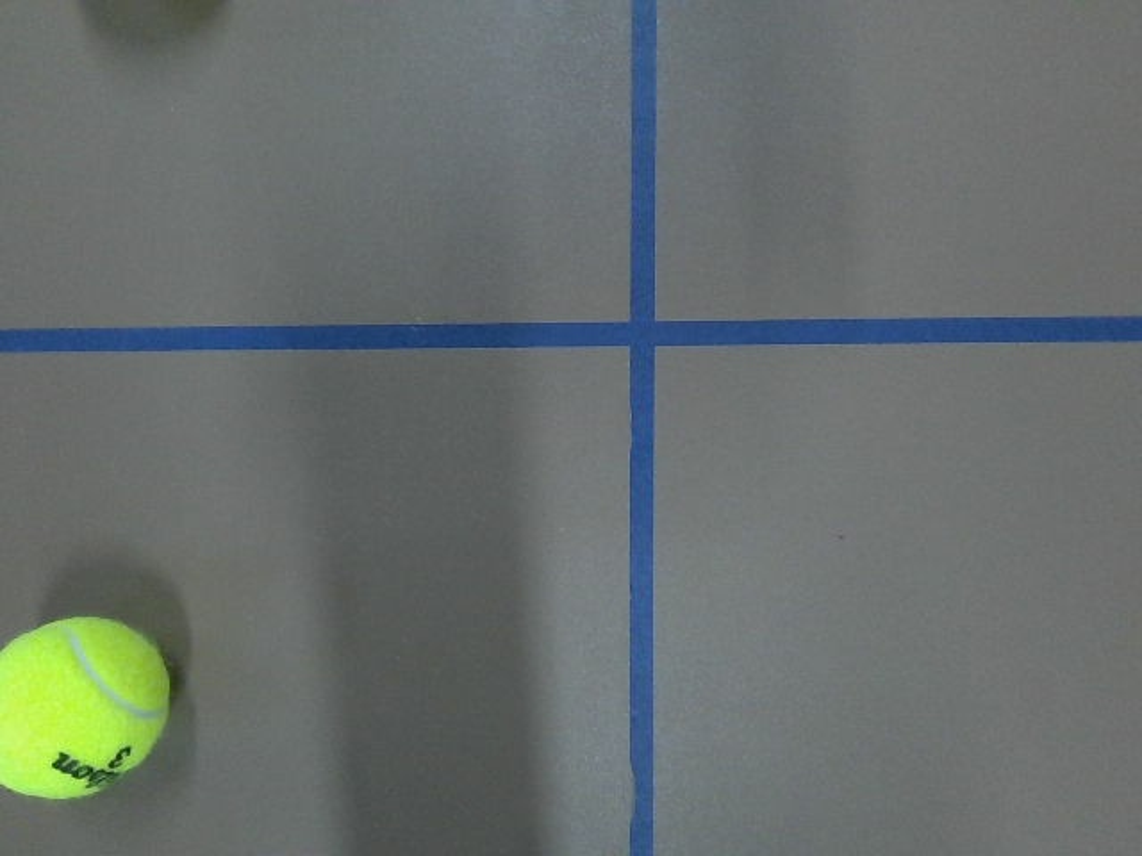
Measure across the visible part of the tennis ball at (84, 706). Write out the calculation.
Real size ≈ 6.6 cm
Edges: (84, 617), (84, 794)
Size in pixels = 794 − 617 = 177 px
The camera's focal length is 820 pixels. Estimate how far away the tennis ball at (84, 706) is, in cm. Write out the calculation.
Depth = focal length × real size ÷ size in pixels = 820 × 6.6 ÷ 177 = 30.6 cm
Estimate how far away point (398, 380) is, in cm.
34.7
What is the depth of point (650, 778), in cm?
35.0
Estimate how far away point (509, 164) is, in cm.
34.0
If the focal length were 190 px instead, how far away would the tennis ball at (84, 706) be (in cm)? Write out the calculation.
Depth = focal length × real size ÷ size in pixels = 190 × 6.6 ÷ 177 = 7.1 cm
